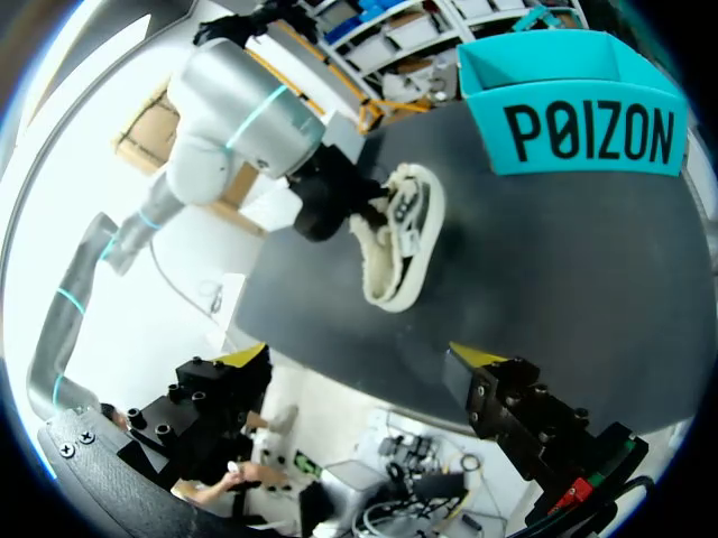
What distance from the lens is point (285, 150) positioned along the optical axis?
0.222 meters

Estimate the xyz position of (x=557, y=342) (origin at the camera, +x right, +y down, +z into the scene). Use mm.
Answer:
(222, 86, 187)

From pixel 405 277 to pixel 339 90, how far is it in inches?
95.77

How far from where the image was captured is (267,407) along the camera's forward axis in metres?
1.554

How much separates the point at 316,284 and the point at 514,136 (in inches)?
18.17

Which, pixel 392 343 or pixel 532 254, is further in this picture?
pixel 392 343

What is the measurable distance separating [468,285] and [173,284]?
1.608 metres

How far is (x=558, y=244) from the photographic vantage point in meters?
0.226

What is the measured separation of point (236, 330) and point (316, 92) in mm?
2250

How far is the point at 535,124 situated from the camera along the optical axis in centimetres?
20.5

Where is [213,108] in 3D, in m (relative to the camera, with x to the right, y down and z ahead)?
(-0.147, -0.159, 0.167)

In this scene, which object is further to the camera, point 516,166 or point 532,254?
point 516,166

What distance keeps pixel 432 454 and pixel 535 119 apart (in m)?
1.036

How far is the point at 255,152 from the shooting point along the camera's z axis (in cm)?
21.6

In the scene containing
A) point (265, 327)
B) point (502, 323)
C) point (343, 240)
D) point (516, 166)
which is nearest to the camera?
point (502, 323)

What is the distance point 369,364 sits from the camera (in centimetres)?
33.9

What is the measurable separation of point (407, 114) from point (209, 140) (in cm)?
226.2

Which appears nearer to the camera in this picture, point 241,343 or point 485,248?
point 485,248

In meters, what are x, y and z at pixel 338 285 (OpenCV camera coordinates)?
(-0.041, 0.038, 0.461)

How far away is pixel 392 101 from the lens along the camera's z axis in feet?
6.930

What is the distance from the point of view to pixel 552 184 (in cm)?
25.3

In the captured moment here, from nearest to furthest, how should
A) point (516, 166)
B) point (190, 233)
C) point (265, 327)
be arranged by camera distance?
point (516, 166) → point (265, 327) → point (190, 233)

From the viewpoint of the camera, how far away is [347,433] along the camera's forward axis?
106.1 cm
